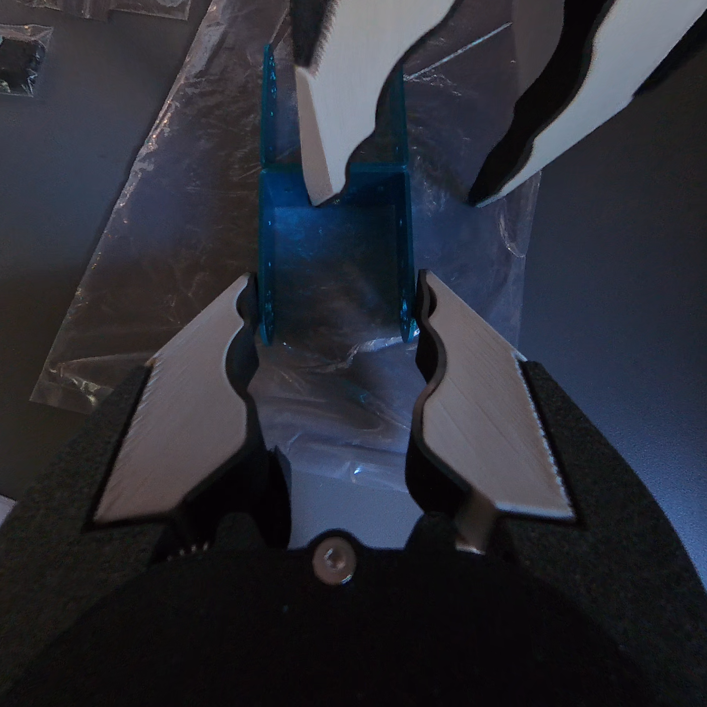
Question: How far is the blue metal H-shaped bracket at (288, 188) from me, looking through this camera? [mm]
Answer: 144 mm

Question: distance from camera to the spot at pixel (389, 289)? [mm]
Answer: 157 mm

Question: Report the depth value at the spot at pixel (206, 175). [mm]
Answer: 159 mm

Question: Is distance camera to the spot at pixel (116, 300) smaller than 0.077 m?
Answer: nope

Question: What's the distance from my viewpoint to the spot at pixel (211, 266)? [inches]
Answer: 6.1 in

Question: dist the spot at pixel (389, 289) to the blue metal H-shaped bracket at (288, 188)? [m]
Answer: 0.057 m

